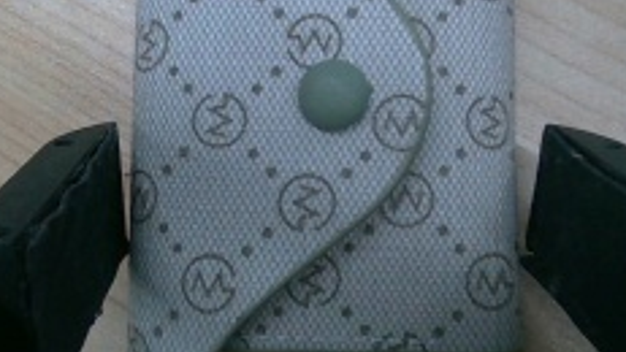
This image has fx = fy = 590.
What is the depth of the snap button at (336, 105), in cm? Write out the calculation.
Actual size ≈ 1.0 cm
Endpoints: (336, 60), (336, 131)
Size in pixels = 131 - 60 = 71 px
Depth = focal length * actual size / size in pixels = 590 * 1.0 / 71 = 8.3 cm
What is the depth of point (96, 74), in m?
0.117
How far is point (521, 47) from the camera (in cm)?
11.2
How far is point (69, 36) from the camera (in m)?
0.118
